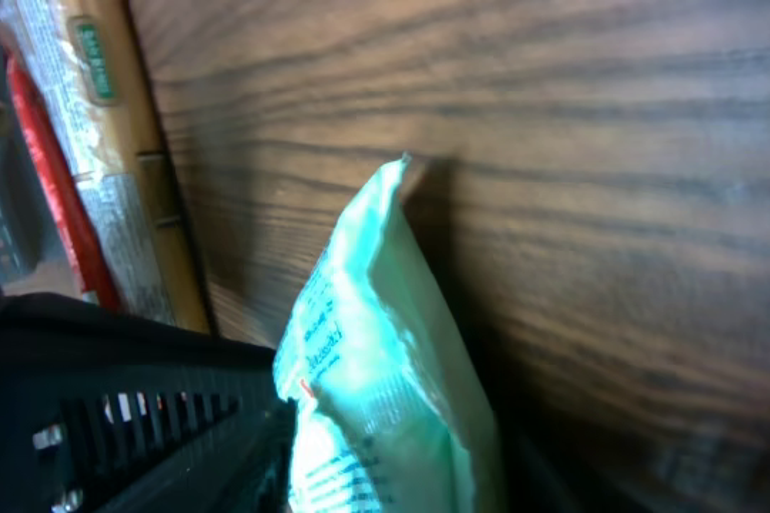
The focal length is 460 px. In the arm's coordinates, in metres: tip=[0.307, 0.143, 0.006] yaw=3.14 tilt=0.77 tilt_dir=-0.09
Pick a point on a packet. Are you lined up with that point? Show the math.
Packet: pixel (397, 449)
Going straight down, the gripper lands at: (397, 424)
Error right in the image: about 0.010 m
Error up in the image: about 0.008 m (as if seen from straight overhead; perspective puts the point's pixel below the landing spot)
Image right, in the arm's axes = (cos(yaw), sin(yaw)) = (cos(3.14), sin(3.14)) = (-1.000, 0.002)
Image up, in the arm's axes = (-sin(yaw), cos(yaw)) = (-0.002, -1.000)
Move = error right * image right + error up * image up = 0.010 * (-1.000, 0.002) + 0.008 * (-0.002, -1.000) = (-0.010, -0.008) m
Goal = tip + move = (0.307, 0.143) + (-0.010, -0.008) = (0.297, 0.135) m
Length of the move = sqrt((-0.010)^2 + (-0.008)^2) = 0.013 m
Lined up (within 0.02 m)? 0.013 < 0.02, so yes
